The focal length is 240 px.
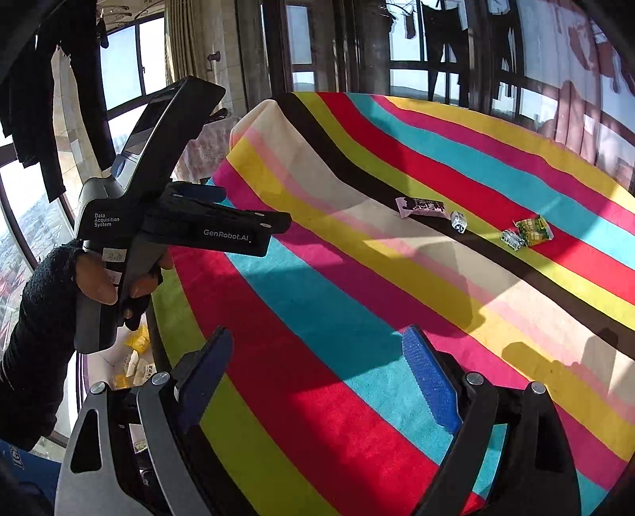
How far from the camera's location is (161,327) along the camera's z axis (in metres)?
0.21

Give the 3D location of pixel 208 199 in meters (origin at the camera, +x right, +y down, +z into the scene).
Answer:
(-0.117, -0.069, 0.234)

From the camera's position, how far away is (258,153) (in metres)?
0.37

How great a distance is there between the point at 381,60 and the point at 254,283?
8.998 ft

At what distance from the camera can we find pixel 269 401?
0.16 meters

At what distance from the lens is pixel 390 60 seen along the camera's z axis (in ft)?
6.00

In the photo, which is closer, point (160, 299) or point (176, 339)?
point (176, 339)

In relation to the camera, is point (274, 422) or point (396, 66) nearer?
point (274, 422)

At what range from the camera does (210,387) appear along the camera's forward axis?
3.25 inches

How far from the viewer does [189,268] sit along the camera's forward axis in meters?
0.28

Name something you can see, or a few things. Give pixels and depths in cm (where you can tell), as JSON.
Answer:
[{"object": "green packet", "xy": [535, 231]}, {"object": "black sleeve", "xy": [44, 302]}, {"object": "candies", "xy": [459, 221], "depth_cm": 29.7}, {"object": "pink packet", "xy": [423, 207], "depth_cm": 32.6}]

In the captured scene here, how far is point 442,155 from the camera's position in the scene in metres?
0.38

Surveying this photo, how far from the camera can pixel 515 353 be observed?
0.16 metres

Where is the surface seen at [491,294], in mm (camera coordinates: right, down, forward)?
(186, 33, 215)

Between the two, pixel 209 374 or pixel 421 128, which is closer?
pixel 209 374

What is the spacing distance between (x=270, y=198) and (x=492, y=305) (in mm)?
361

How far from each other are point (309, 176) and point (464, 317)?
1.072 ft

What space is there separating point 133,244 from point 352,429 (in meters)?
0.18
